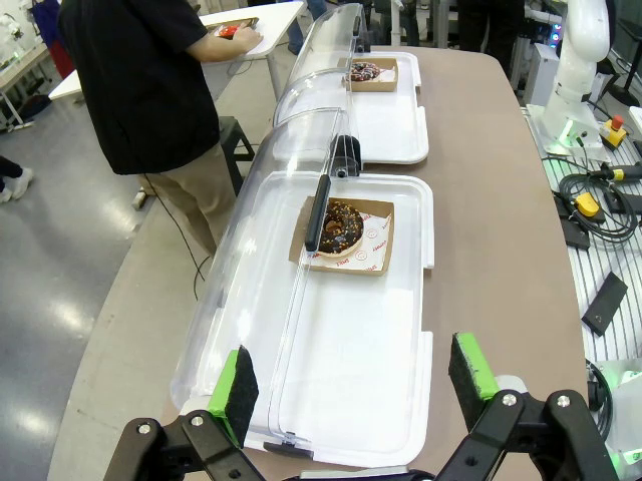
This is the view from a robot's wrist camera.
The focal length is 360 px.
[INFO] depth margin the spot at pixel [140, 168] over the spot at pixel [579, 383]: 50.9cm
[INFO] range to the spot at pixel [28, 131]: 294.2cm
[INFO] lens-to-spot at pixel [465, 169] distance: 64.0cm
